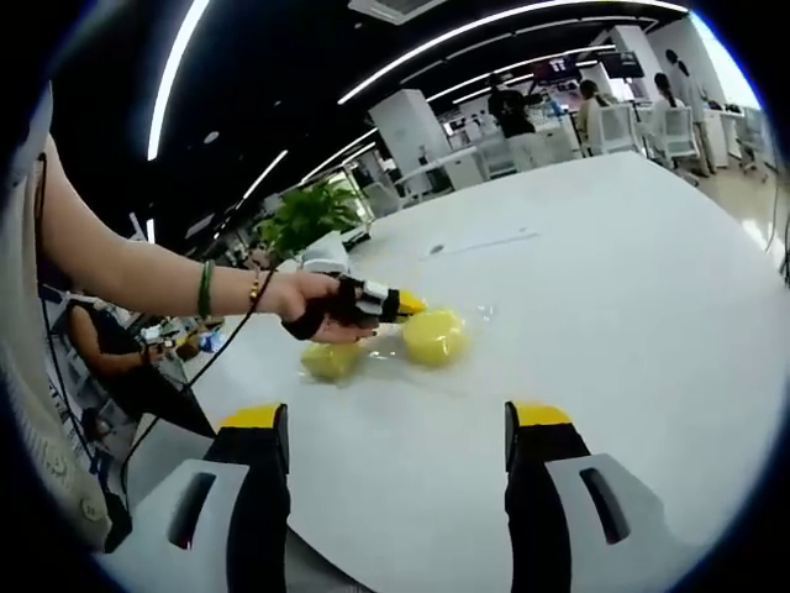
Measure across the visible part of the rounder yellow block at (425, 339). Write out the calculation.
Physical span ≈ 7.4 cm
Edge pixels: (405, 344), (464, 331)
Apparent span = √((464 - 405)² + (344 - 331)²) = 60 px
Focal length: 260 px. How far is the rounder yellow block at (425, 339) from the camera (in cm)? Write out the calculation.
Distance from the camera = focal length · physical span / apparent span = 260 · 7.4 / 60 = 32.1 cm
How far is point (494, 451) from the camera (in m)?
0.183
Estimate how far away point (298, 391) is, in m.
0.402
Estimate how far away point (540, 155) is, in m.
2.300
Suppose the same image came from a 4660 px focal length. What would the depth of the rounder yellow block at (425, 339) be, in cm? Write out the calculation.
Distance from the camera = focal length · physical span / apparent span = 4660 · 7.4 / 60 = 574.7 cm
